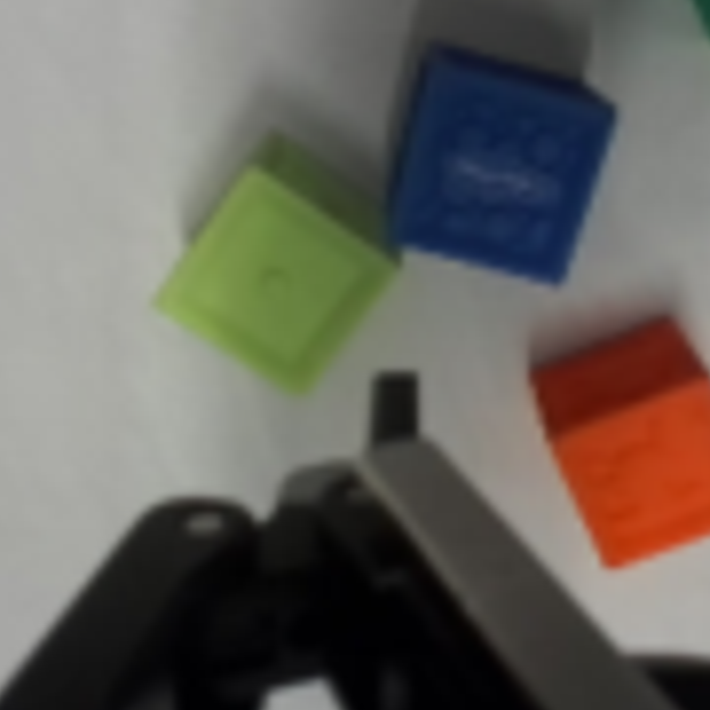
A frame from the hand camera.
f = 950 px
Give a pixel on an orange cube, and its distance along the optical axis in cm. (642, 437), 31.0 centimeters
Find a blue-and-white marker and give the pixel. I can't tell, because I don't see any blue-and-white marker.
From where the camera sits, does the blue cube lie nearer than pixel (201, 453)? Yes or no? yes
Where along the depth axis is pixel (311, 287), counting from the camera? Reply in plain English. It's about 29.4 centimeters away.
